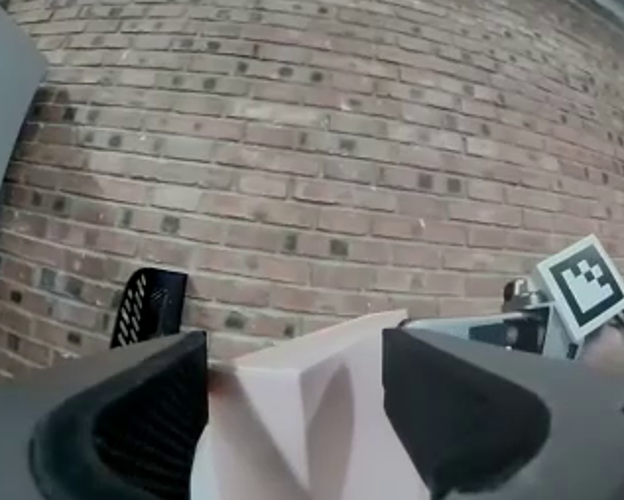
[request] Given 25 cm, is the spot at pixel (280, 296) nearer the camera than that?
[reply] nope
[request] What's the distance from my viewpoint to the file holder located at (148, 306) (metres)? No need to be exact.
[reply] About 0.57 m from the camera.
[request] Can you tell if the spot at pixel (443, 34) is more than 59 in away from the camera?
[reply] nope
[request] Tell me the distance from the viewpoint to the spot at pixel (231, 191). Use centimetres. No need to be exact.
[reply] I'd say 61 cm.
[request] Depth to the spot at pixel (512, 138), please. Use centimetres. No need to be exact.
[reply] 72 cm.
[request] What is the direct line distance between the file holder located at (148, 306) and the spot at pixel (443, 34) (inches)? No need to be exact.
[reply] Approximately 42 in.
